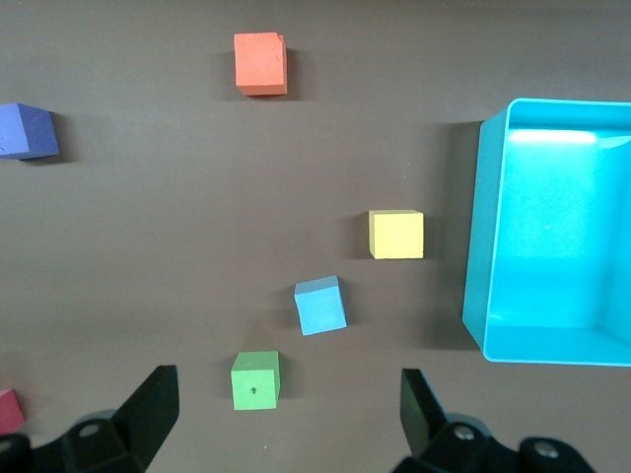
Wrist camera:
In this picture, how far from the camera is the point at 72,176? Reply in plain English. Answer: Depth: 55.2 cm.
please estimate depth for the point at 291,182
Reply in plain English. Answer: I'd say 54.8 cm.
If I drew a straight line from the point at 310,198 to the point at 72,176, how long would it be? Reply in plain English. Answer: My estimate is 34.9 cm.
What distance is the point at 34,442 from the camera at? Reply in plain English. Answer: The point at 34,442 sits about 61.7 cm away.
